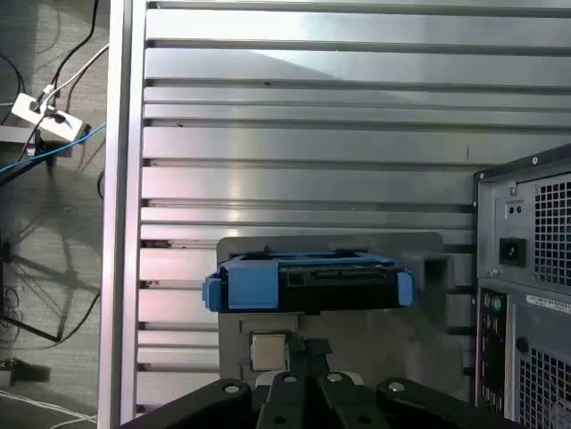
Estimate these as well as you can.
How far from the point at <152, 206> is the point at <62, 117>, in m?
1.071 metres

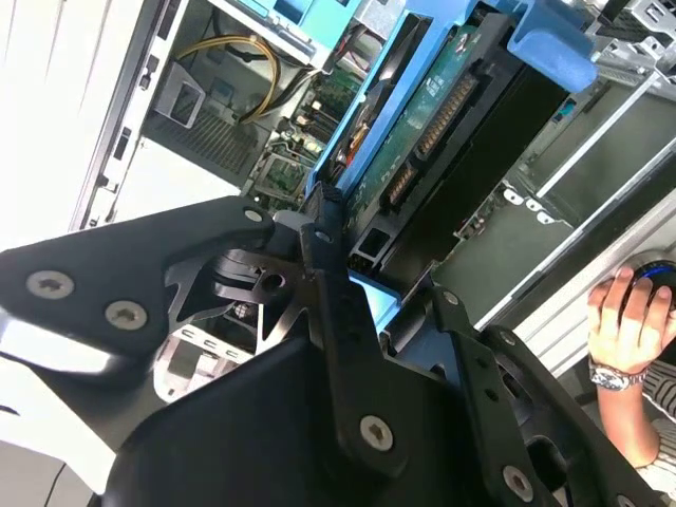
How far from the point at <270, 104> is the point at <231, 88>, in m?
0.049 metres

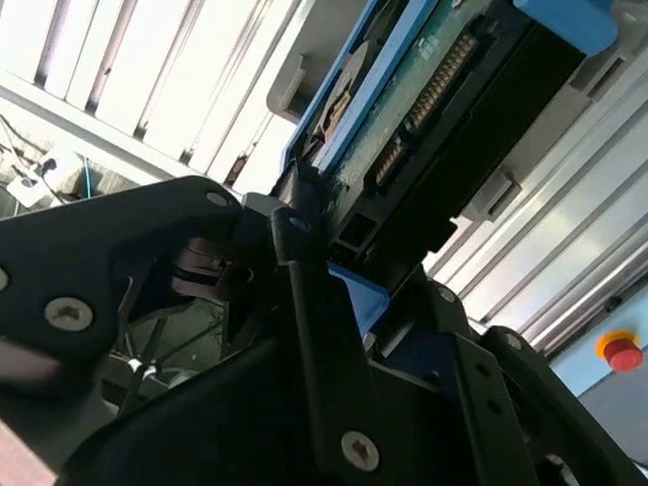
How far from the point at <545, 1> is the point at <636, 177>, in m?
0.378 metres

